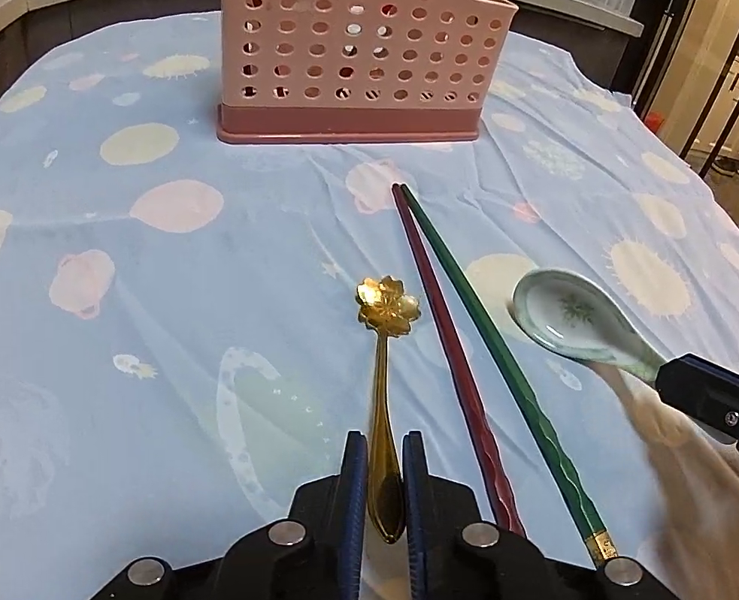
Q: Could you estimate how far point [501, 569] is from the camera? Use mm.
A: 67 millimeters
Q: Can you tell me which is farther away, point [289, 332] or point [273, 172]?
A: point [273, 172]
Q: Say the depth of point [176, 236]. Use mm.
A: 207 millimeters
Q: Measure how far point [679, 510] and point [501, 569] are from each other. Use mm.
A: 141 millimeters
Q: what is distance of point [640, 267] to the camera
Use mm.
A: 252 millimeters
